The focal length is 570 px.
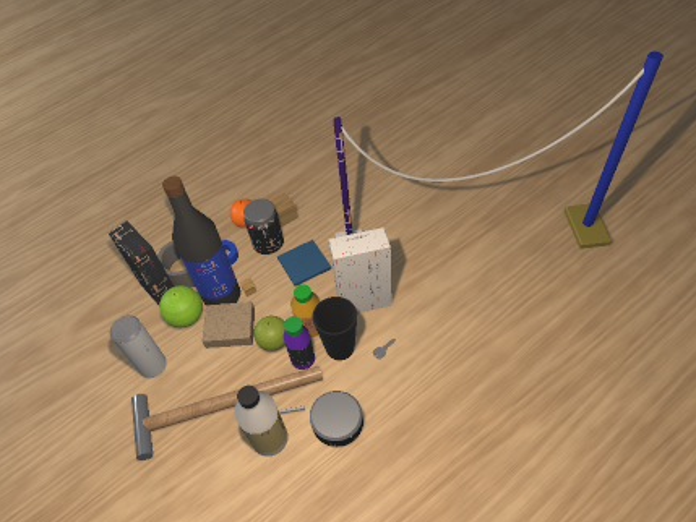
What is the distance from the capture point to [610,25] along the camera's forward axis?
1.533 meters

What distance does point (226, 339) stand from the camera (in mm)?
1002

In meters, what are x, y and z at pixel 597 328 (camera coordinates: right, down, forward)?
(0.423, 0.117, 0.996)

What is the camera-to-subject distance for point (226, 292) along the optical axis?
1.040 metres

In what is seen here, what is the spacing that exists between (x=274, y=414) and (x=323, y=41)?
1146 mm

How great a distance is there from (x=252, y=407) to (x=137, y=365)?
0.945 feet

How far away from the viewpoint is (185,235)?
3.003 feet

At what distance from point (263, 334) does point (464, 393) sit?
1.150 feet

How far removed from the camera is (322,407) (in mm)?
900

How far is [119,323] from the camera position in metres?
0.909

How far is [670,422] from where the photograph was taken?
0.887m

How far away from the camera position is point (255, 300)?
1082 mm

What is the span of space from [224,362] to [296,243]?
293 millimetres

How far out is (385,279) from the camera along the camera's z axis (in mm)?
985

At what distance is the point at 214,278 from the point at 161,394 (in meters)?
0.227

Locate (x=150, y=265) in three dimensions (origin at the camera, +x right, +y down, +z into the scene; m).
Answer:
(-0.352, 0.008, 0.987)

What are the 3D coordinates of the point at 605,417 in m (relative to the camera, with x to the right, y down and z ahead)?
(0.397, 0.244, 0.898)
